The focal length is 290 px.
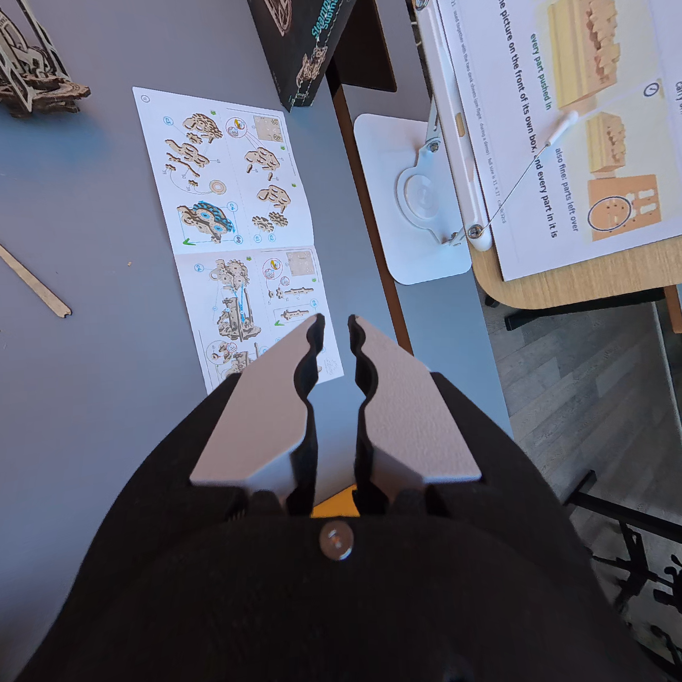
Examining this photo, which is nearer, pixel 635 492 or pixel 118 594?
pixel 118 594

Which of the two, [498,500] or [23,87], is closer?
[498,500]

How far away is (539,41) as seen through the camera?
20.6 cm

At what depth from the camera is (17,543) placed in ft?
0.67

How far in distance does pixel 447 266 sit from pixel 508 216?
7.25 inches

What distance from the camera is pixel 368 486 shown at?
0.30 meters

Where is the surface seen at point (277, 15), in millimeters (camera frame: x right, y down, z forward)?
(-61, -311, 273)

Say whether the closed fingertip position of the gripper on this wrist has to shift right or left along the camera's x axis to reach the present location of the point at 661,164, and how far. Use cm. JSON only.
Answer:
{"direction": "right", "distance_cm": 20.7}

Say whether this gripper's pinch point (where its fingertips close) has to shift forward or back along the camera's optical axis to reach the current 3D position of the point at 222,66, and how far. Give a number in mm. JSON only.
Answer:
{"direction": "forward", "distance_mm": 141}

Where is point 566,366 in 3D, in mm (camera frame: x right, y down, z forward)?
(1557, 173, 1976)

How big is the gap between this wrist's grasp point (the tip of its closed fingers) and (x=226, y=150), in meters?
0.25

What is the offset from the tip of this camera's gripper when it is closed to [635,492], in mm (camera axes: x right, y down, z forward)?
(2409, 1252, 2187)

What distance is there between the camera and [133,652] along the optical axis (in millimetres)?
39

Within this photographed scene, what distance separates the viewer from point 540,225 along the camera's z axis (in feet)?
0.74

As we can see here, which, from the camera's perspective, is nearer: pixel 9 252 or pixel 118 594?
pixel 118 594

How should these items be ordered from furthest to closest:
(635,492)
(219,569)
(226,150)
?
(635,492) → (226,150) → (219,569)

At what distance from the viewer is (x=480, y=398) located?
437 mm

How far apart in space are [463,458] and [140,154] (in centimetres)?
34.1

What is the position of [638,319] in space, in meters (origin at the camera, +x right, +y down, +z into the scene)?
(2.739, -0.198, 2.631)

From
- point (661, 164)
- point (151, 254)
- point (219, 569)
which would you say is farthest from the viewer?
point (151, 254)

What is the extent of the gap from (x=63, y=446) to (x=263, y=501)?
0.26 meters

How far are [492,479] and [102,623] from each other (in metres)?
0.07

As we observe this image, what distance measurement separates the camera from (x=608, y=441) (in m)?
2.18

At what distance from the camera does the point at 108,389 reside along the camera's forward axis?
23.3 cm

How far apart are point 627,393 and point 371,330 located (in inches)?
130.98

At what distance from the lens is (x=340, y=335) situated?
1.097 ft

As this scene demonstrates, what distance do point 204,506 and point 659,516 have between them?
13.343 feet
